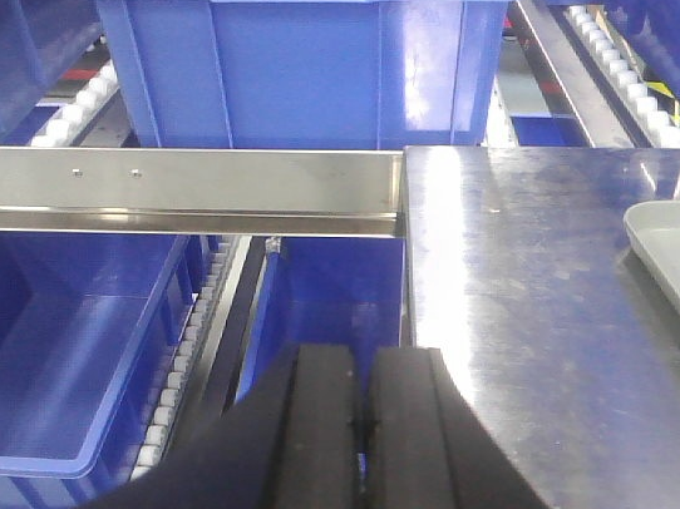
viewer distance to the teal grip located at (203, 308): not in the image
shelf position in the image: (182, 188)
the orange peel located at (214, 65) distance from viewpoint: no orange peel visible
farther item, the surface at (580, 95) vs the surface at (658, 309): the surface at (580, 95)
